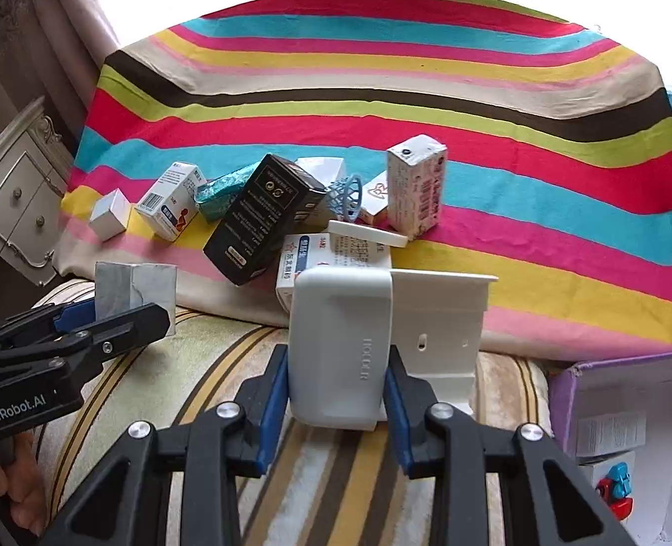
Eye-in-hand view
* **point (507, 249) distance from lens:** 21.3 cm
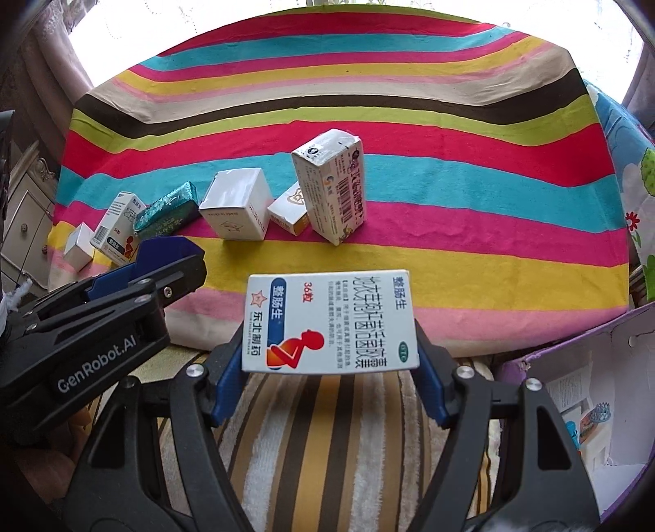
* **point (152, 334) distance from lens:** 6.3 cm
